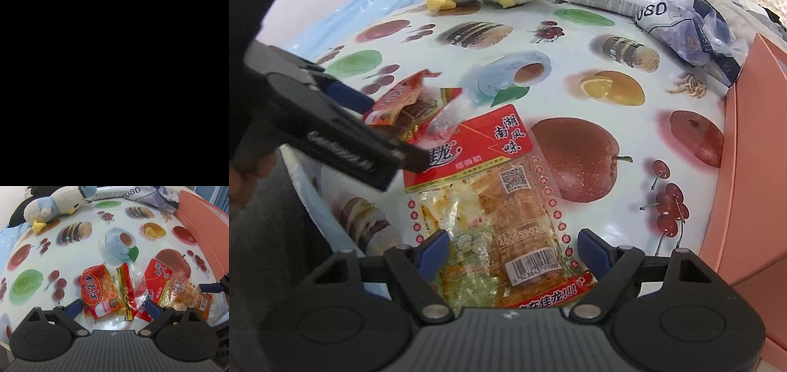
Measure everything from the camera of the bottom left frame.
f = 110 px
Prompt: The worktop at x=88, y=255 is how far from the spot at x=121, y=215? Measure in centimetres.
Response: Estimated: 18.6 centimetres.

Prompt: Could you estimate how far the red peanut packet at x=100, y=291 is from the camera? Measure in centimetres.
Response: Maybe 14.4 centimetres.

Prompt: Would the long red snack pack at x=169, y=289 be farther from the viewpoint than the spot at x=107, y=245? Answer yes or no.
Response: no

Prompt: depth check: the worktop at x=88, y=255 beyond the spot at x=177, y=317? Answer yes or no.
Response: yes

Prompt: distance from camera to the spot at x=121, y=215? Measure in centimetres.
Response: About 29.7 centimetres.

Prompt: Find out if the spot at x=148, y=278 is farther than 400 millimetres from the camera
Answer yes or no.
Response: no

